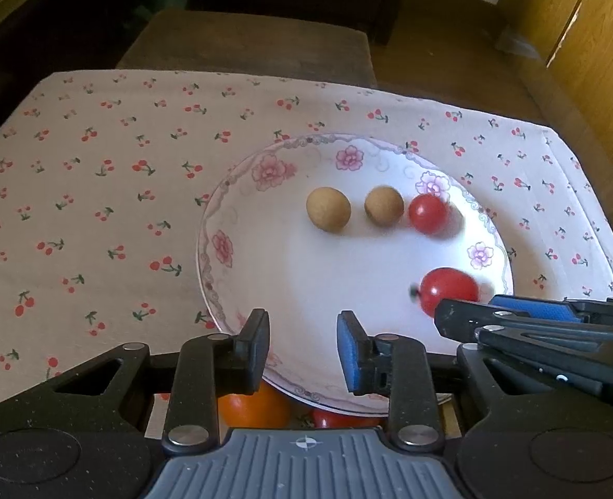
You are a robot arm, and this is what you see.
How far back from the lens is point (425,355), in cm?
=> about 9.5 centimeters
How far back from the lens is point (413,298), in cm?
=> about 23.0 centimeters
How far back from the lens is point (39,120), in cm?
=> about 27.2 centimeters
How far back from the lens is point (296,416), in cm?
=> about 17.3 centimeters
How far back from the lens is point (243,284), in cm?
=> about 20.9 centimeters
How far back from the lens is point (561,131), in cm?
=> about 83.3 centimeters
